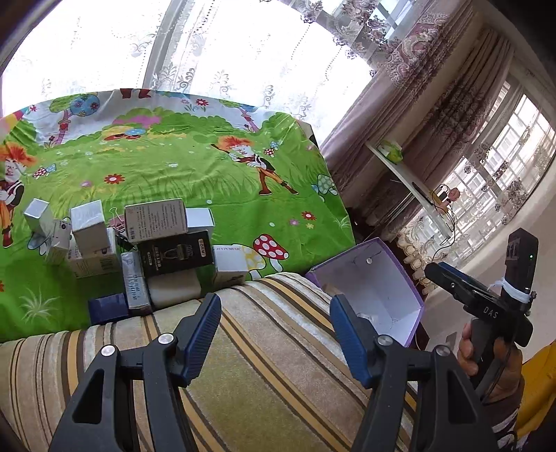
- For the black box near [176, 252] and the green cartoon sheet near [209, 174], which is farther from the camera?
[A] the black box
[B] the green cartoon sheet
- B
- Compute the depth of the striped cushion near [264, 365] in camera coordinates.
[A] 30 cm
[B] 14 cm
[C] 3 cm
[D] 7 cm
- B
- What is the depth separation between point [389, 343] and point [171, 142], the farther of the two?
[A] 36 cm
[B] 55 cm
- A
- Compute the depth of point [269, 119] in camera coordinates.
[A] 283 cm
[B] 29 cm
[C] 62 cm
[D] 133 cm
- C
